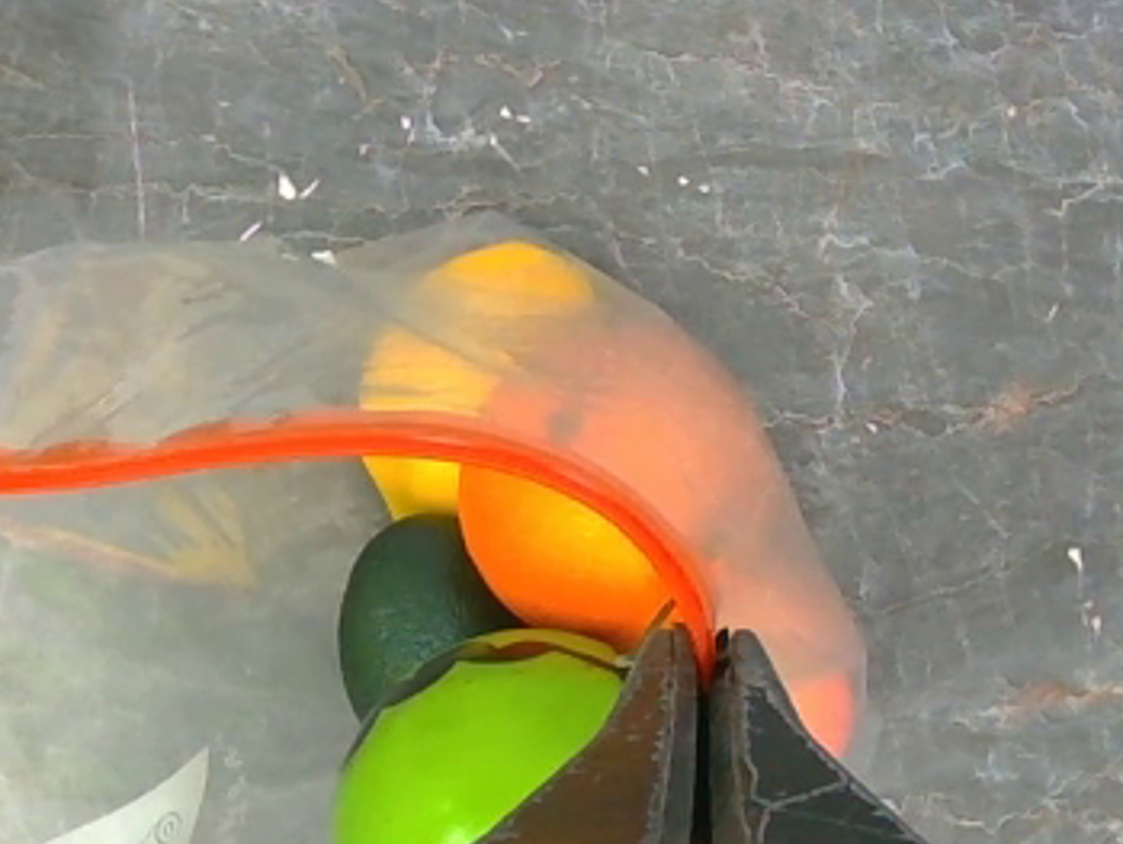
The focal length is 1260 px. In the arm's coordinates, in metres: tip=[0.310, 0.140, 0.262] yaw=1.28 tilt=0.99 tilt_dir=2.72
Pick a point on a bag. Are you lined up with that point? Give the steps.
Bag: at (75, 515)
Spot straight below the gripper: (552, 624)
Gap right in the image: about -0.141 m
Gap up in the image: about 0.032 m
Image right, in the arm's axes = (cos(yaw), sin(yaw)) = (cos(1.28), sin(1.28)) = (0.287, 0.958)
Image up, in the arm's axes = (-sin(yaw), cos(yaw)) = (-0.958, 0.287)
Move = gap right * image right + gap up * image up = -0.141 * (0.287, 0.958) + 0.032 * (-0.958, 0.287) = (-0.071, -0.126) m
Goal = tip + move = (0.310, 0.140) + (-0.071, -0.126) = (0.239, 0.014) m
Length of the move = sqrt((-0.071)^2 + (-0.126)^2) = 0.145 m
Lined up (within 0.02 m)? 0.145 >= 0.02, so no
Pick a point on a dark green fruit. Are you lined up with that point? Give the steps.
Dark green fruit: at (418, 598)
Spot straight below the gripper: (552, 624)
Gap right in the image: about -0.040 m
Gap up in the image: about 0.007 m
Image right, in the arm's axes = (cos(yaw), sin(yaw)) = (cos(1.28), sin(1.28)) = (0.287, 0.958)
Image up, in the arm's axes = (-sin(yaw), cos(yaw)) = (-0.958, 0.287)
Move = gap right * image right + gap up * image up = -0.040 * (0.287, 0.958) + 0.007 * (-0.958, 0.287) = (-0.018, -0.036) m
Goal = tip + move = (0.310, 0.140) + (-0.018, -0.036) = (0.292, 0.104) m
Length of the move = sqrt((-0.018)^2 + (-0.036)^2) = 0.040 m
Lined up (within 0.02 m)? 0.040 >= 0.02, so no
